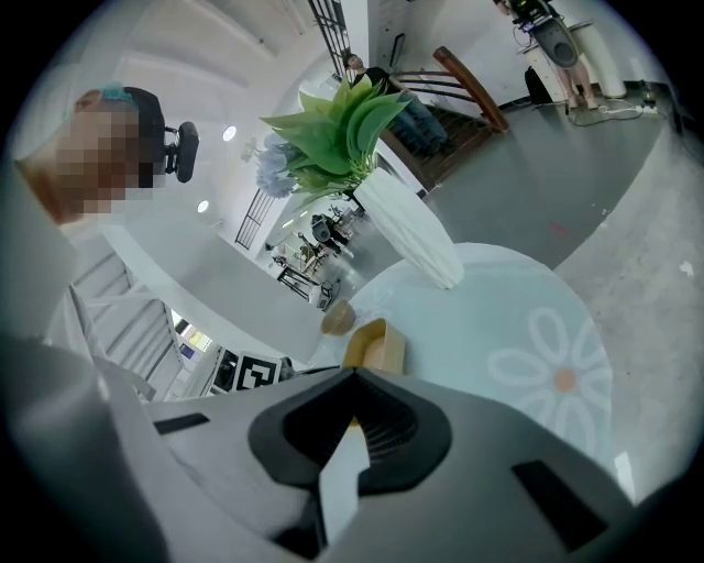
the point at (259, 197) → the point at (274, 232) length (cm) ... 125
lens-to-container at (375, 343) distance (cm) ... 30
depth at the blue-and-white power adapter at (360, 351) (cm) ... not in view
